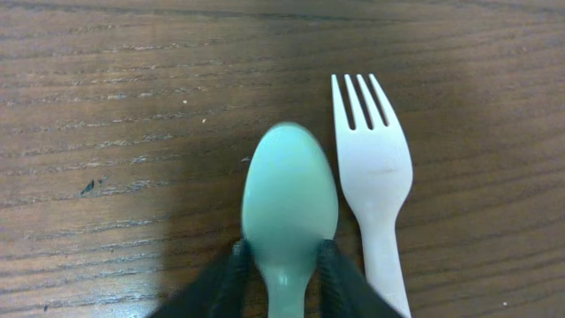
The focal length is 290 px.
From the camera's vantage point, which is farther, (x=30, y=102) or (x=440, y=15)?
(x=440, y=15)

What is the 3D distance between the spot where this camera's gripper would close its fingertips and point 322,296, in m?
0.020

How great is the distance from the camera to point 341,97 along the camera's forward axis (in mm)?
107

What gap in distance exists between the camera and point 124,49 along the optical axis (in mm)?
101

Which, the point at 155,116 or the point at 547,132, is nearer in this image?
the point at 155,116

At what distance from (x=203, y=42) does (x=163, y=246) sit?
73mm

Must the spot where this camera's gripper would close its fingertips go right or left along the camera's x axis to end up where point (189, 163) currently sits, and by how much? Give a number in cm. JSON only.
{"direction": "left", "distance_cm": 3.1}

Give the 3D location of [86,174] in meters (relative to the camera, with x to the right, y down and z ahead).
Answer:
(-0.065, 0.006, 0.095)

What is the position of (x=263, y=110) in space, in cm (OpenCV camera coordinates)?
(-0.6, -1.7, 10.5)

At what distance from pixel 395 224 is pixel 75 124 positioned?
119 mm

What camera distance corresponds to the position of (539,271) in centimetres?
11.3

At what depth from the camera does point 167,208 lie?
0.097 metres

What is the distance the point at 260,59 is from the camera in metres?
0.107

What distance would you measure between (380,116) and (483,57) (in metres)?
0.059

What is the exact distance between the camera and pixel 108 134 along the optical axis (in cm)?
9.7

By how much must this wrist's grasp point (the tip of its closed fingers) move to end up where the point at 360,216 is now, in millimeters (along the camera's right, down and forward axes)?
(29, -14, 7)

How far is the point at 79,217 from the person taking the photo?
9.3cm

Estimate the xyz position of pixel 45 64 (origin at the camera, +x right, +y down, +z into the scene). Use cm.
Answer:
(-8.0, -3.2, 9.7)

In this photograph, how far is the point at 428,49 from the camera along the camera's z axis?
0.383 ft

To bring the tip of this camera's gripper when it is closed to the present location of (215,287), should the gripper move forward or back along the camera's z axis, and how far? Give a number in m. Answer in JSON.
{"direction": "back", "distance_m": 0.024}

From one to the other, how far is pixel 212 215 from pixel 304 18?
0.267ft

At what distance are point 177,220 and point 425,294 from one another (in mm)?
94

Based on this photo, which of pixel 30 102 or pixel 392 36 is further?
pixel 392 36

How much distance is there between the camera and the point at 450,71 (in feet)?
0.384

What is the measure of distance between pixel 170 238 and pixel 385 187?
0.076m
